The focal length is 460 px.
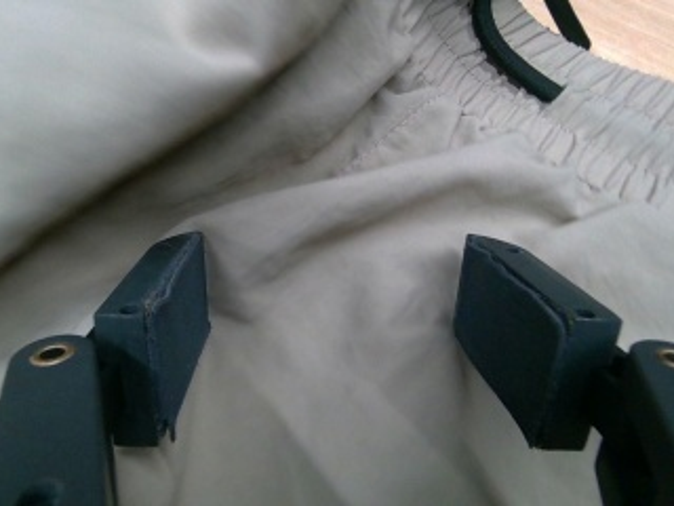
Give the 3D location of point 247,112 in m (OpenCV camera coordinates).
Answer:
(-0.025, -0.040, 0.127)

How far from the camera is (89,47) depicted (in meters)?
0.091

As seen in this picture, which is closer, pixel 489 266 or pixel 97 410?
pixel 97 410

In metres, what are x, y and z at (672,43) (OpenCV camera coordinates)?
(0.119, -0.075, 0.174)

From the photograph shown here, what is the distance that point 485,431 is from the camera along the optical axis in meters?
0.102

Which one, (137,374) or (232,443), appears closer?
(137,374)

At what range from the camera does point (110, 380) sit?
66 mm

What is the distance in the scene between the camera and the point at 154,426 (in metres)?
0.071

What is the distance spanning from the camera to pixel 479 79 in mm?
172

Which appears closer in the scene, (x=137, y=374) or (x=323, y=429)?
(x=137, y=374)

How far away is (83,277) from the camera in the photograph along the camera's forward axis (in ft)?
0.368

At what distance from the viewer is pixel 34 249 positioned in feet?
0.362

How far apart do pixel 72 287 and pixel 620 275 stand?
139 mm

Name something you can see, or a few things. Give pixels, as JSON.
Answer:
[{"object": "waistband", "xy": [607, 117]}]

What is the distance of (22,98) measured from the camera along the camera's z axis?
3.45 inches

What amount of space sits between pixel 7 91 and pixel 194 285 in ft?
0.182

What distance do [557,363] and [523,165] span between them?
80 millimetres

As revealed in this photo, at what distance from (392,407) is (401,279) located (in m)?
0.033
